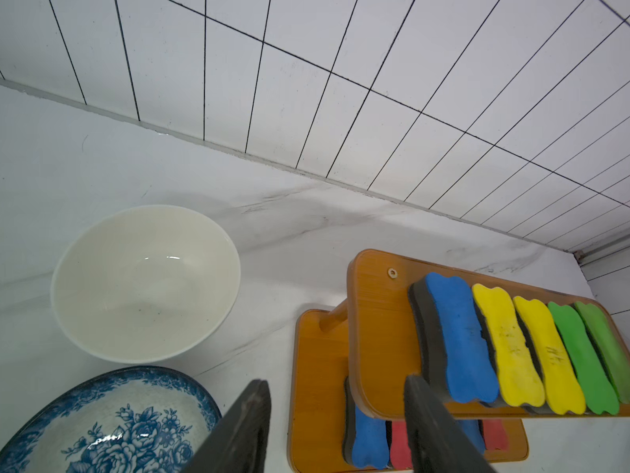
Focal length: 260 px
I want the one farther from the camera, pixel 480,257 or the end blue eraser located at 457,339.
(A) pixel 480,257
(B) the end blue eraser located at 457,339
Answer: A
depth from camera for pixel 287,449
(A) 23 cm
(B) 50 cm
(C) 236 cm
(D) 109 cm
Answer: A
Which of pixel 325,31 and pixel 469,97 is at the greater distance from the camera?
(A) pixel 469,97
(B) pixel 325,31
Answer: A
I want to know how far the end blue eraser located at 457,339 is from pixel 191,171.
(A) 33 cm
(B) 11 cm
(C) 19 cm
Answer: A
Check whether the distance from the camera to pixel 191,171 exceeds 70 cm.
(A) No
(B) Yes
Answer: A
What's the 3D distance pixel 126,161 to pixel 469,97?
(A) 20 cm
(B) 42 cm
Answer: B
